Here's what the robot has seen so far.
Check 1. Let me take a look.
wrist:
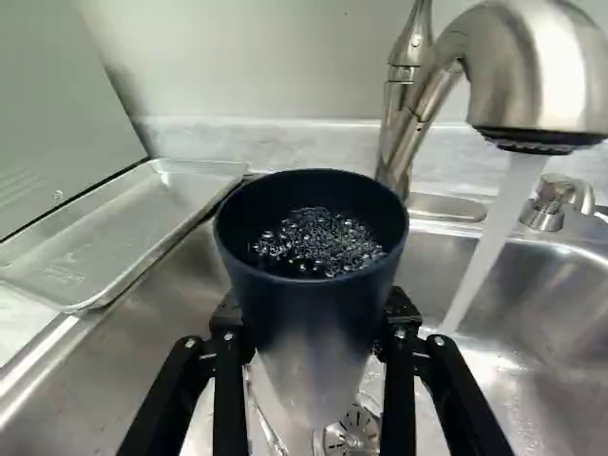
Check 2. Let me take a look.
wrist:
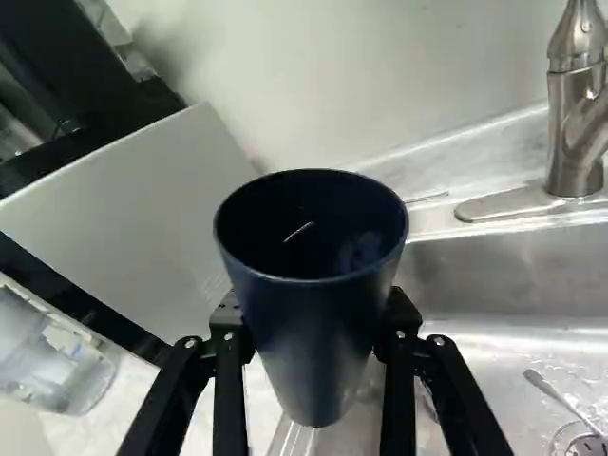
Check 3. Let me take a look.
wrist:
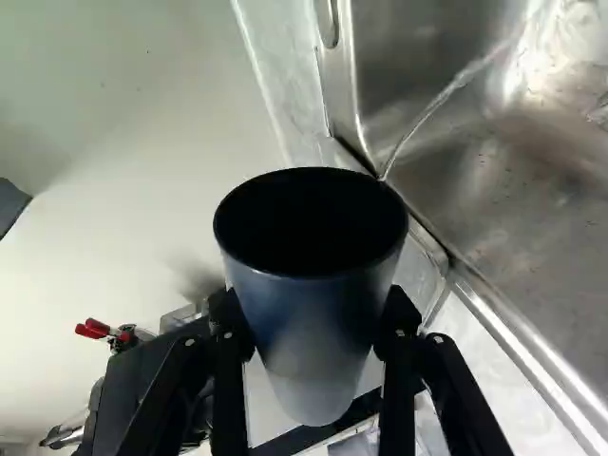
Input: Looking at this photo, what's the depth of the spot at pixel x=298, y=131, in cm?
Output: ~41.7 centimeters
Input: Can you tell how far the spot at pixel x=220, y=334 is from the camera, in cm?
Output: ~12.0 centimeters
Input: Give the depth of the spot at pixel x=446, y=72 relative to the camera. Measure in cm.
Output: ~28.1 centimeters
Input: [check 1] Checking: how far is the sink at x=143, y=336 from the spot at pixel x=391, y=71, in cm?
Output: ~40.6 centimeters
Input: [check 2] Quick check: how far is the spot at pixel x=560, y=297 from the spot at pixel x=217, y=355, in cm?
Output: ~44.8 centimeters
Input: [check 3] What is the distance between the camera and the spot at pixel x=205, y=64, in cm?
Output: ~33.2 centimeters
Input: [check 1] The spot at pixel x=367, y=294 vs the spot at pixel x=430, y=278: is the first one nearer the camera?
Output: yes
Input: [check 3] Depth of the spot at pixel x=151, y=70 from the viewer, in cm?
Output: ~31.6 centimeters
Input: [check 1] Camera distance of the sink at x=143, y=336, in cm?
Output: ~26.3 centimeters
